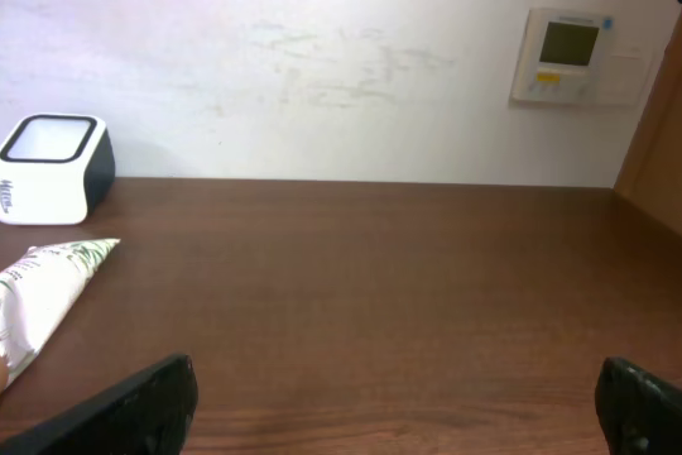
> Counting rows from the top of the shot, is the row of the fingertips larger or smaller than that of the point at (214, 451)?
smaller
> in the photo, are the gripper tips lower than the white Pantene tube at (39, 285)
yes
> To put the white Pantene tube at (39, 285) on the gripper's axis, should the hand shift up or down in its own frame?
down
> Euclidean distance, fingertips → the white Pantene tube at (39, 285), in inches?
13.9 inches
